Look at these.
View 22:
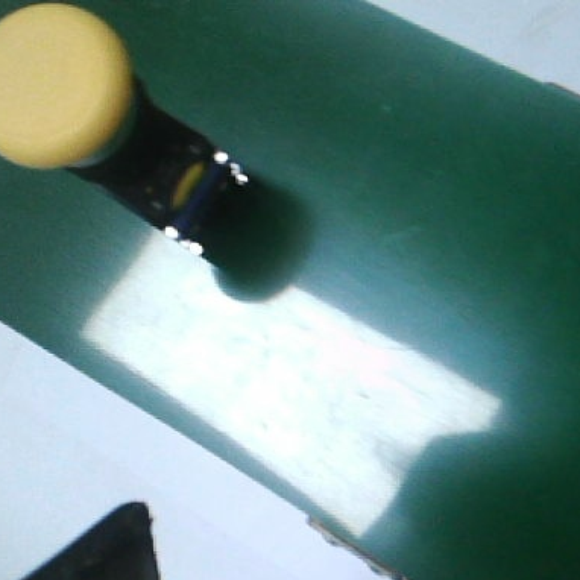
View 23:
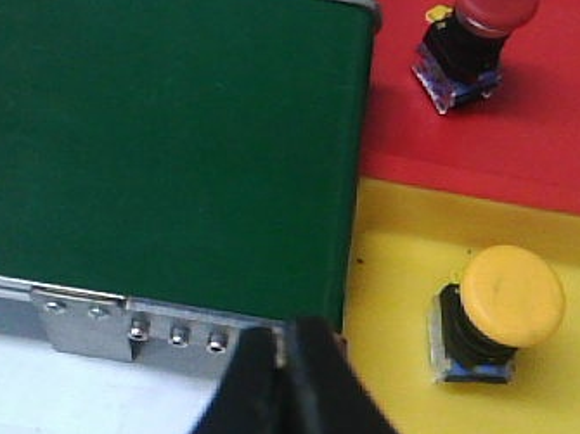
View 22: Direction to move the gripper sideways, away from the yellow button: right.
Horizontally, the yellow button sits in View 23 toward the right.
